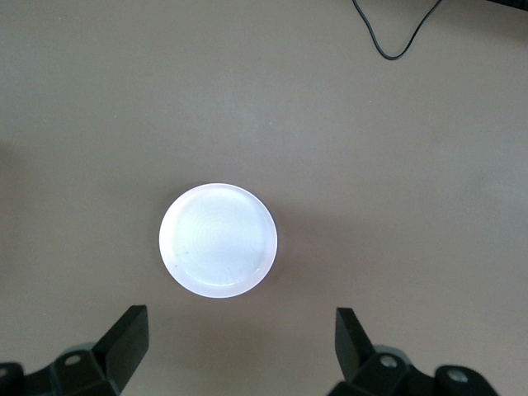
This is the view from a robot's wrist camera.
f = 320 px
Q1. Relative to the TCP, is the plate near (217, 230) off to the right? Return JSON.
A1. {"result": false}

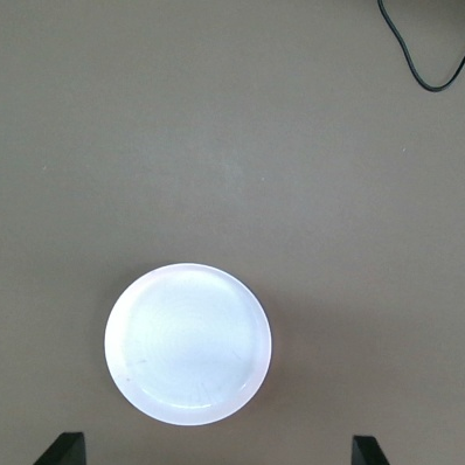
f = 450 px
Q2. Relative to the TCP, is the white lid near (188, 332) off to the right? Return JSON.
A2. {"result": false}

